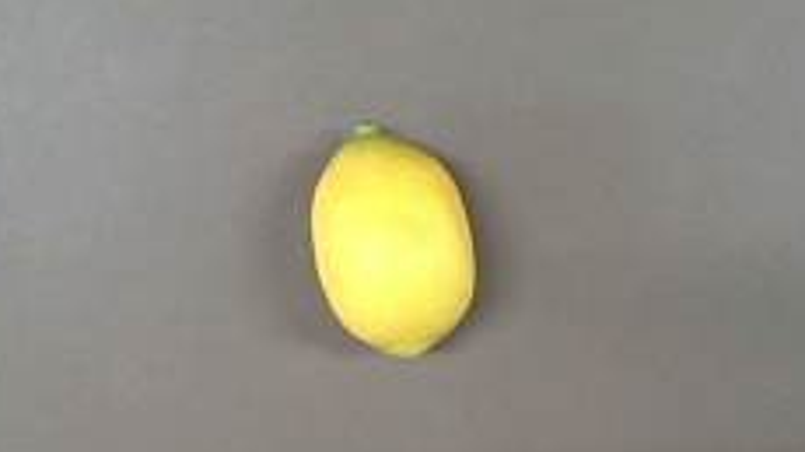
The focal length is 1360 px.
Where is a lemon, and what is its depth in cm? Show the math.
Position in the image: (393, 243)
Edges: (393, 138), (393, 355)
Span in pixels = 355 - 138 = 217 px
Actual span ≈ 8.5 cm
Distance from the camera = focal length × actual span / span in pixels = 1360 × 8.5 / 217 = 53.3 cm
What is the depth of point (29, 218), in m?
0.57
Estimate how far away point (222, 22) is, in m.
0.56
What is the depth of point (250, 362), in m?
0.58
